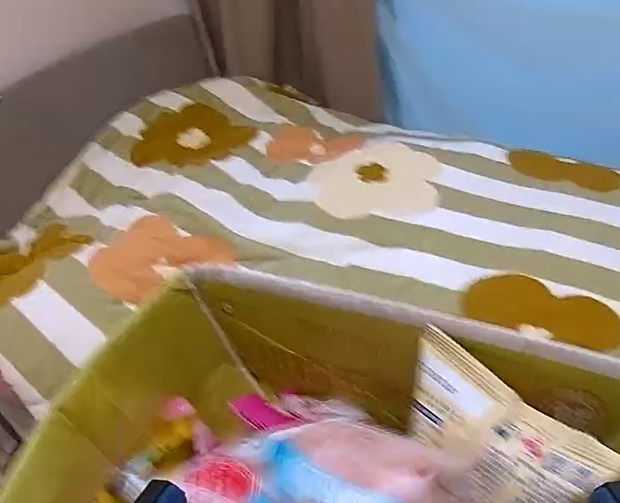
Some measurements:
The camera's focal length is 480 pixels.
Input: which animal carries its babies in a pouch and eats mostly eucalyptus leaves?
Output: the koala carries its joey in a pouch and lives mostly on eucalyptus leaves.
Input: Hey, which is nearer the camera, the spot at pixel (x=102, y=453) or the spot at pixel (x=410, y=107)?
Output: spot at pixel (x=102, y=453)
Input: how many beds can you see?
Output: just one
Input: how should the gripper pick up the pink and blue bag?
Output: pinch it gently, don't squash it
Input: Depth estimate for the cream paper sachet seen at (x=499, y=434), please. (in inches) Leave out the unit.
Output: 7.2
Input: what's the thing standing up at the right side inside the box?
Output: a cream-coloured packet
